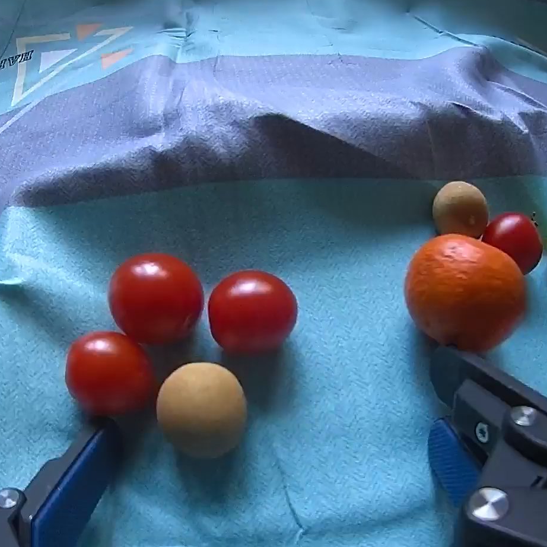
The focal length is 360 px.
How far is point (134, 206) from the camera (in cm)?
12.5
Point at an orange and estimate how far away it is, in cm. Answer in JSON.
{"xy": [466, 298], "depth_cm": 9.6}
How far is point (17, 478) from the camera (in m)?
0.08
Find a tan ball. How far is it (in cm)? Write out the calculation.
Pixel: (199, 407)
Opposite edges: (201, 362), (201, 457)
Span in the image = 457 − 362 = 95 px
Physical span ≈ 2.7 cm
Distance = focal length × physical span / span in the image = 360 × 2.7 / 95 = 10.2 cm
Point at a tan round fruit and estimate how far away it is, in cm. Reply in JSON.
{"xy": [460, 207], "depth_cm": 12.9}
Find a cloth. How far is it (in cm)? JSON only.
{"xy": [272, 102], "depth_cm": 13.7}
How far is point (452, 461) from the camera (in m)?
0.09
